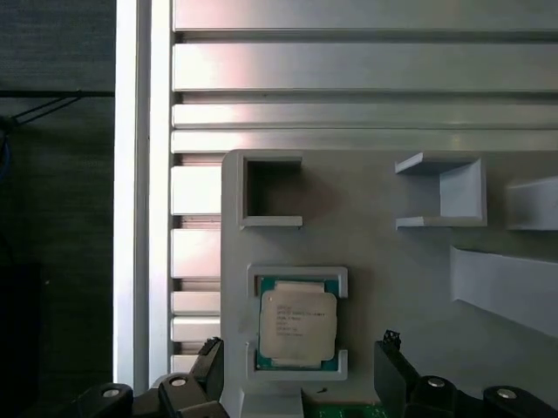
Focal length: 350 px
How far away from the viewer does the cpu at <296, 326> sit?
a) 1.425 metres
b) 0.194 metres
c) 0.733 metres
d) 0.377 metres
b) 0.194 metres

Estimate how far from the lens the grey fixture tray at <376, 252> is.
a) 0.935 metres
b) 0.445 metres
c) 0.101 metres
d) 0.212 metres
d) 0.212 metres

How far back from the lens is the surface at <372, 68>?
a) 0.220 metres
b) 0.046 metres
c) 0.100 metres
a) 0.220 metres

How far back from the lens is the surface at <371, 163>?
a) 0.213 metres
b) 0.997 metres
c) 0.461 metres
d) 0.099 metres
a) 0.213 metres

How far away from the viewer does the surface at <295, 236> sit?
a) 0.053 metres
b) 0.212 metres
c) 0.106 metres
b) 0.212 metres

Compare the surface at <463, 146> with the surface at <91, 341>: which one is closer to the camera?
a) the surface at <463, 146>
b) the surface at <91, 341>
a) the surface at <463, 146>

